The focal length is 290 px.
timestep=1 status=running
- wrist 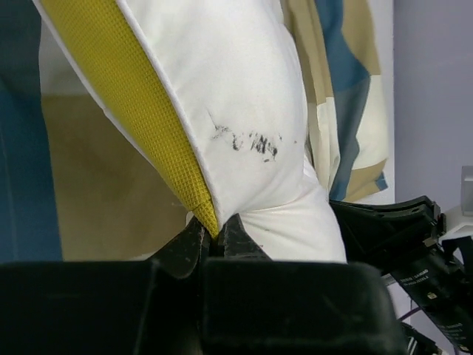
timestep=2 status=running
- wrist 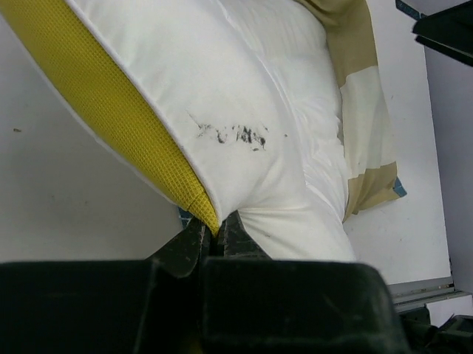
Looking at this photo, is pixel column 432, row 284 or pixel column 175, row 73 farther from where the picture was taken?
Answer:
pixel column 432, row 284
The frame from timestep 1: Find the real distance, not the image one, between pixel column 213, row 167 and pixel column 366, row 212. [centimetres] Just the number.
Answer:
25.0
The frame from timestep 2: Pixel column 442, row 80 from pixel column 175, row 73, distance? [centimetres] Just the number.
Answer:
91.0
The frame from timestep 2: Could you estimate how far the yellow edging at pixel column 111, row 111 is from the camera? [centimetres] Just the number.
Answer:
10.7
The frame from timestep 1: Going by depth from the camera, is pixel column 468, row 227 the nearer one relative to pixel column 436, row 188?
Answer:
Yes
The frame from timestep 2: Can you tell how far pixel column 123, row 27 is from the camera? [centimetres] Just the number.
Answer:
10.8
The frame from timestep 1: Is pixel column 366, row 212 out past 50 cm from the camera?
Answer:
No
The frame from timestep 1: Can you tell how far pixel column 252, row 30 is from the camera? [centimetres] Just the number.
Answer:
14.6
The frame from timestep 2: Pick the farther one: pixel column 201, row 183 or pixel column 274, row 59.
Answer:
pixel column 274, row 59
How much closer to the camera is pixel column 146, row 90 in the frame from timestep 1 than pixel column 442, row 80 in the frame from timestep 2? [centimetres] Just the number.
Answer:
65.6
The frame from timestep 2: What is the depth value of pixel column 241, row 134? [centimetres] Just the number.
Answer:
12.7
